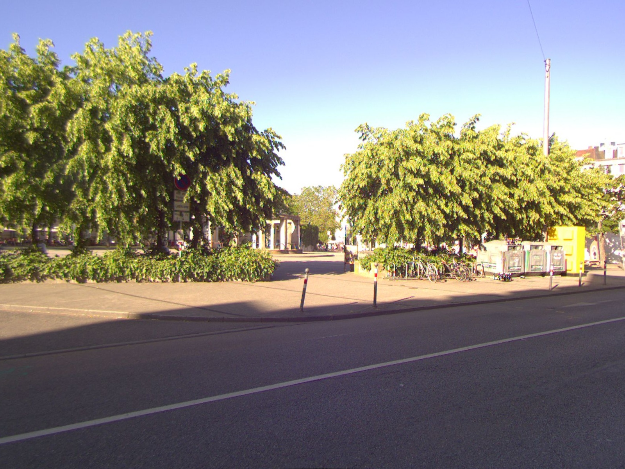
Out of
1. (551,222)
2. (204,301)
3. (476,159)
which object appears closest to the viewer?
(204,301)

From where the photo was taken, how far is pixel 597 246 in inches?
1204

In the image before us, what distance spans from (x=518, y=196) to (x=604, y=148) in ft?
233

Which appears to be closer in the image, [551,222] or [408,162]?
[408,162]

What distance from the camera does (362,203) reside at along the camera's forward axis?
61.1 ft

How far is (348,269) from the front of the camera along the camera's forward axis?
59.7 feet

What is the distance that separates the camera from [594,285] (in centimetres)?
1438

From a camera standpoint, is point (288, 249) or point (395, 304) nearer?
point (395, 304)

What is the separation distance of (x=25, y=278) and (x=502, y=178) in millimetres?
19642

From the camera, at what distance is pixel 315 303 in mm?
9522

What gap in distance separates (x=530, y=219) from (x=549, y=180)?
2086 mm

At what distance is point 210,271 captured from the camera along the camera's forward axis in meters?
13.8

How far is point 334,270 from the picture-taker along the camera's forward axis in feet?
58.9

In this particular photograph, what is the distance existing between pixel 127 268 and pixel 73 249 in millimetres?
2233

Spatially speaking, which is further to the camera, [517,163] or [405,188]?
[517,163]

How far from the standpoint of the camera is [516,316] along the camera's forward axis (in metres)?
8.09

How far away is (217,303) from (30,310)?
393 cm

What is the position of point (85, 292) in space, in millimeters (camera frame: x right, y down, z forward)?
(-6052, 1478, 10422)

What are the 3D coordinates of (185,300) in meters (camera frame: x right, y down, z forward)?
(-3.10, 1.54, 9.47)

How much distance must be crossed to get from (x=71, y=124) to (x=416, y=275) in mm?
13012

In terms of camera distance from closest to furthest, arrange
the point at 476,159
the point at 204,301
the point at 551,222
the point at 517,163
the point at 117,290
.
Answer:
the point at 204,301 → the point at 117,290 → the point at 476,159 → the point at 517,163 → the point at 551,222

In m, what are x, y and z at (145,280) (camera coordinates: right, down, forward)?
(-5.66, 1.50, 13.17)

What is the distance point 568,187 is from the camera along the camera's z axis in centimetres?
2012
